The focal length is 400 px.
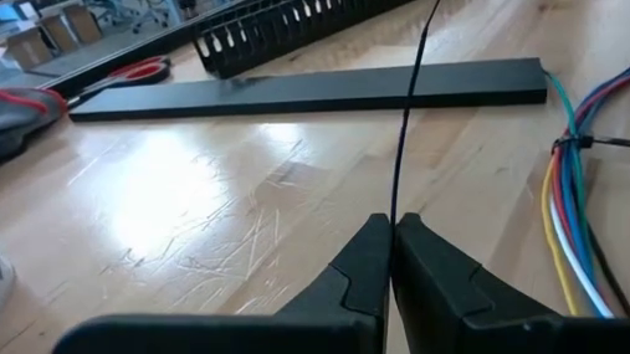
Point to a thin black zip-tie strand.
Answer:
[403,129]

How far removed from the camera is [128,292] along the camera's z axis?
190mm

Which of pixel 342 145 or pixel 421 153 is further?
pixel 342 145

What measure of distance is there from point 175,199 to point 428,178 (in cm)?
14.5

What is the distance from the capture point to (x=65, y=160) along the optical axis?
32.4 centimetres

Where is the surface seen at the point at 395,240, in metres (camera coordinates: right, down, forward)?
(0.018, 0.014, 0.090)

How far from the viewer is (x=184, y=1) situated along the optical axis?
3.609 metres

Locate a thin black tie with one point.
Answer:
(568, 142)

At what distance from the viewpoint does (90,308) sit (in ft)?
0.616

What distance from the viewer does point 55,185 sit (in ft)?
0.960

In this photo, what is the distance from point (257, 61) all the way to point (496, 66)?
8.92 inches

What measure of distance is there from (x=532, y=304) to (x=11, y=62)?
16.209ft

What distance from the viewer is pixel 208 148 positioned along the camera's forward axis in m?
0.284

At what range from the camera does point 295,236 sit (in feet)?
0.629

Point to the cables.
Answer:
(568, 206)

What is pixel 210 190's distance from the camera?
24.1 cm

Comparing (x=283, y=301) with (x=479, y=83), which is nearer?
(x=283, y=301)

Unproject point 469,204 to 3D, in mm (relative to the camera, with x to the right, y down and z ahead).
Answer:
(71, 13, 179)

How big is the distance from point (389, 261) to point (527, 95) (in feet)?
0.665

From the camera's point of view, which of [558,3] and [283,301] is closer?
[283,301]
